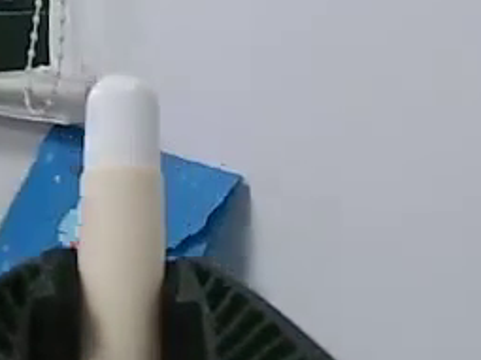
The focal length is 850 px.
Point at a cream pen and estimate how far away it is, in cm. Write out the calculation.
Pixel: (119, 276)
Edge pixels: (82, 316), (159, 316)
Size in the image = 159 - 82 = 77 px
Real size: about 1.2 cm
Depth = focal length * real size / size in the image = 850 * 1.2 / 77 = 13.2 cm
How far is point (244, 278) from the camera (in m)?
0.549
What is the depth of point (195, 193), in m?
0.542
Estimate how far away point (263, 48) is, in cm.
52.7
